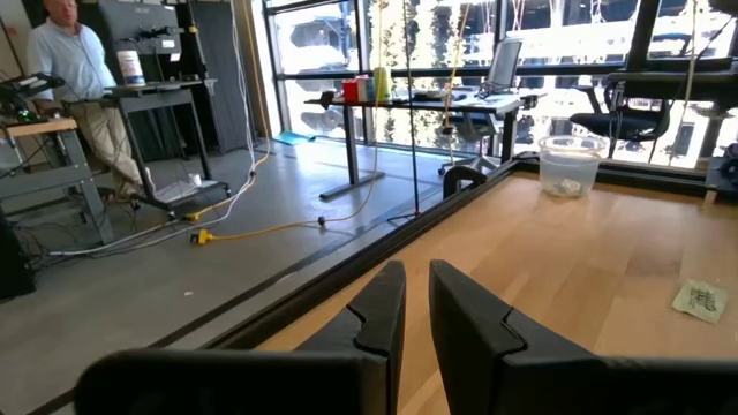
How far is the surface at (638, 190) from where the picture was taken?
Approximately 63.8 cm
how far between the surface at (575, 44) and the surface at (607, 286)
Approximately 280.6 cm
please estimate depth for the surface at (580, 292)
Approximately 39.4 cm
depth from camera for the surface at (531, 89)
Approximately 287.2 cm
